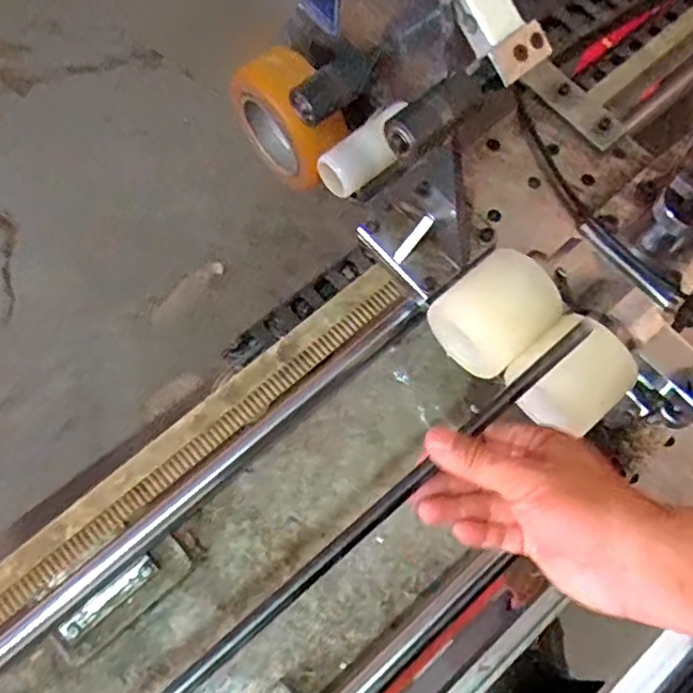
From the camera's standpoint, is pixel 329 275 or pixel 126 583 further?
pixel 329 275

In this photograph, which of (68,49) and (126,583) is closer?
(126,583)

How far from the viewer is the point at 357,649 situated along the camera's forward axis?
619mm

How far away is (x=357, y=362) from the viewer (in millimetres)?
714

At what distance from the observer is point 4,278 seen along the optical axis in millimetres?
1525

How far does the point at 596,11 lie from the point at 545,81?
0.201 meters

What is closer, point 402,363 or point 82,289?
point 402,363

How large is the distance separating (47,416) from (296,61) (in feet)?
4.059

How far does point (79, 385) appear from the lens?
1554 millimetres

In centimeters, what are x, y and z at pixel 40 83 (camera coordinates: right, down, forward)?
(-80.6, -69.1, 170.3)

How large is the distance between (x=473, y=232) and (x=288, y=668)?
456 millimetres

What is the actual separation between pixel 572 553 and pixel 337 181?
11.60 inches

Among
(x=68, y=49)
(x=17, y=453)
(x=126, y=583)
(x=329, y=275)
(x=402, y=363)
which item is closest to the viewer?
(x=126, y=583)

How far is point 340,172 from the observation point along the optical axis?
0.471 m

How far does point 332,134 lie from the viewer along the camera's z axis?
55.3 centimetres

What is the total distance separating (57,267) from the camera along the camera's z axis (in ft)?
5.074

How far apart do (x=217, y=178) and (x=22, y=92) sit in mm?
655

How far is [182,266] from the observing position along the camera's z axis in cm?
157.9

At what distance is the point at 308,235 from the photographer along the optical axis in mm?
1509

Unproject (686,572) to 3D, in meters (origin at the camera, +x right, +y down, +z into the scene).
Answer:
(0.165, 0.110, 0.314)

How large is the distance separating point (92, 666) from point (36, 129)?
151.5 centimetres

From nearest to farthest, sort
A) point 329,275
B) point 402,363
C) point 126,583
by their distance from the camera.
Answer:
1. point 126,583
2. point 402,363
3. point 329,275

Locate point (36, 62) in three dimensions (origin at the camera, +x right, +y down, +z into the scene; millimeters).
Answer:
(-803, -737, 1680)
